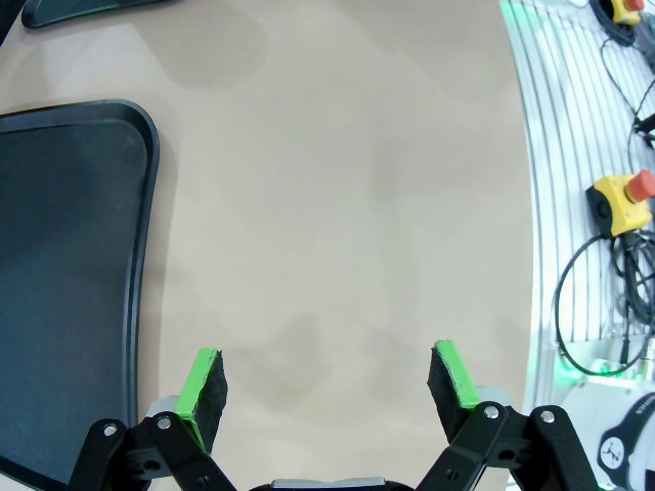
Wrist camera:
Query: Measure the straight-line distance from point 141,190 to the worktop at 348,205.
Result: 16.0 cm.
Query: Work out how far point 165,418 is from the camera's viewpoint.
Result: 9.3 cm.
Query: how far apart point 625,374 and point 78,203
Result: 64.0 cm.
